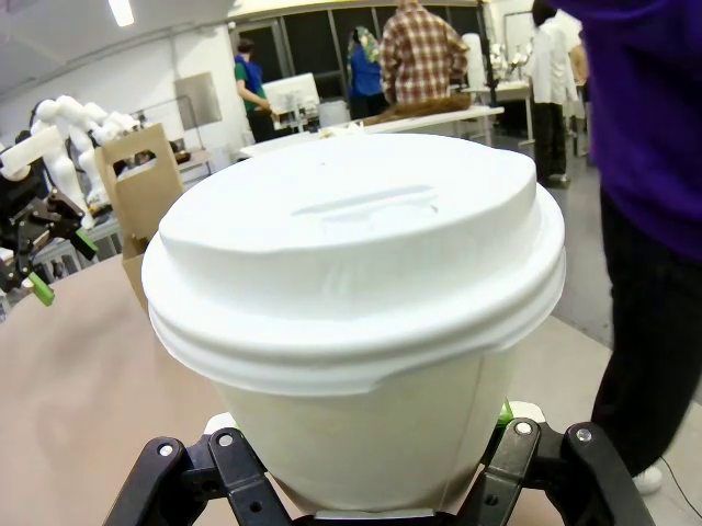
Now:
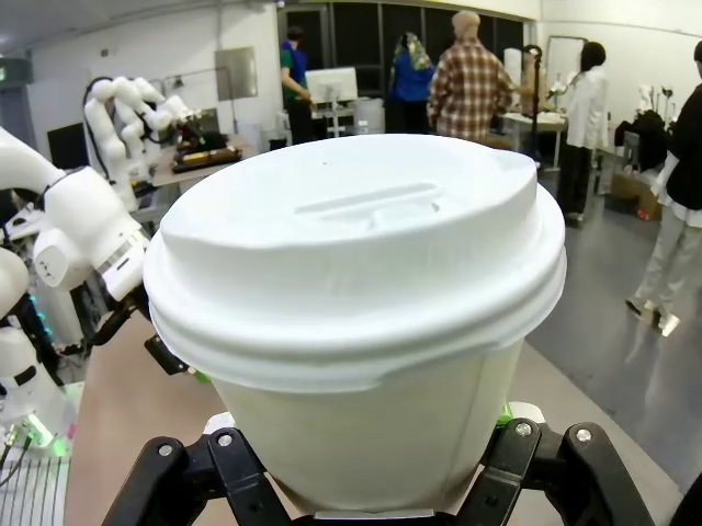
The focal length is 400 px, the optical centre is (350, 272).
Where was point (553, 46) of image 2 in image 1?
[509, 23]
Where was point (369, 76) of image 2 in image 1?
[330, 83]
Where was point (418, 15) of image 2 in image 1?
[370, 16]
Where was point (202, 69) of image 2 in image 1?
[163, 101]
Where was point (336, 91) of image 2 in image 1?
[296, 99]
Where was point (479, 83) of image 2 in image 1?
[429, 47]
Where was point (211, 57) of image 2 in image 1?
[170, 88]
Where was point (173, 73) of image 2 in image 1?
[136, 109]
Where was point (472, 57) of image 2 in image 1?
[416, 21]
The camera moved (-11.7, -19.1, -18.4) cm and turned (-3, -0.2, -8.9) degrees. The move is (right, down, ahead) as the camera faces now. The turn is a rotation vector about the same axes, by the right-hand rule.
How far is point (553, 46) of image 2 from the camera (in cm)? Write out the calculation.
In image 1: (509, 23)
Lens distortion: too large to triangulate
Estimated depth ~ 630.7 cm
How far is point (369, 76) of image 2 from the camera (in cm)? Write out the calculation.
In image 1: (330, 83)
Lens distortion: too large to triangulate
Estimated depth ~ 640.1 cm
